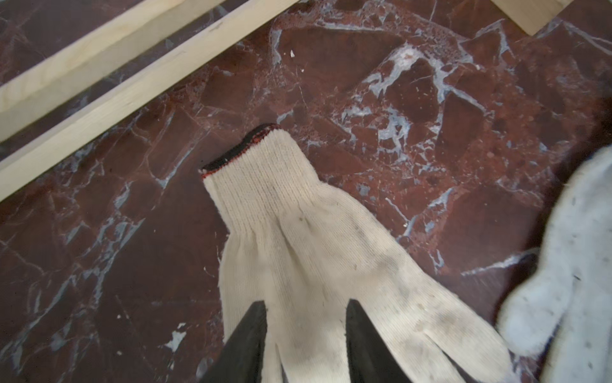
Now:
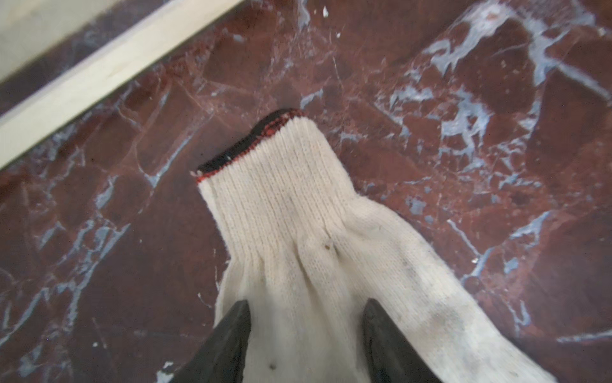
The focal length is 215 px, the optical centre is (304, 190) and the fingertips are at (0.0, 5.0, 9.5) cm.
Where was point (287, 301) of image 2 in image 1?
[274, 258]
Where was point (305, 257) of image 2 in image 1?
[285, 227]
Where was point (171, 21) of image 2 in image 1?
[177, 63]
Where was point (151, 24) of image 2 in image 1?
[162, 66]
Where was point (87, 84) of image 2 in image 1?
[110, 110]
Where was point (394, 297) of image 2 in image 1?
[350, 253]
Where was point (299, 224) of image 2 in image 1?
[280, 205]
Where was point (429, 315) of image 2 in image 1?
[376, 264]
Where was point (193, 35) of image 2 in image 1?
[192, 72]
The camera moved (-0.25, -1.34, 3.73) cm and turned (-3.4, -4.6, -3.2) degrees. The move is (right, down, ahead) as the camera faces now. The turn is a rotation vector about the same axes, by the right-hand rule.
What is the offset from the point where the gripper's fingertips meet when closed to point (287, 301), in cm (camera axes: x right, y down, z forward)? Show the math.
In image 1: (274, 258)
Lens distortion: small
Corrected for the turn = (274, 258) rotated by (3.4, 4.6, 3.2) degrees = (288, 242)
Disparity in y = 242 - 301 = -59 px
Pixels from centre = 242 - 190 = 52 px
Depth = (focal length * move down - pixels from centre * move ahead) / disparity = (215 * (-1.34) - 52 * 3.73) / (-59) = (-288.1 - 193.96) / (-59) = -482.06 / (-59) = 8.2 cm
Right of the camera: about -0.6 cm
Down from the camera: about 4.0 cm
Offset = (right, down, depth) - fingertips = (-0.6, 4.0, 8.2) - (0.0, 5.0, 9.5) = (-0.6, -1.0, -1.3) cm
Is that point where the fingertips would close? maybe
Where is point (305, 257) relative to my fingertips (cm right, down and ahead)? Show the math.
In image 1: (285, 227)
Lens distortion: small
Corrected for the turn = (285, 227) rotated by (3.4, 4.6, 3.2) degrees = (301, 213)
Disparity in y = 213 - 257 = -44 px
Pixels from centre = 213 - 190 = 23 px
Depth = (focal length * move down - pixels from centre * move ahead) / disparity = (215 * (-1.34) - 23 * 3.73) / (-44) = (-288.1 - 85.79) / (-44) = -373.89 / (-44) = 8.5 cm
Right of the camera: about 0.0 cm
Down from the camera: about 2.5 cm
Offset = (right, down, depth) - fingertips = (0.0, 2.5, 8.5) - (0.0, 5.0, 9.5) = (0.0, -2.5, -1.0) cm
Is that point where the fingertips would close? no
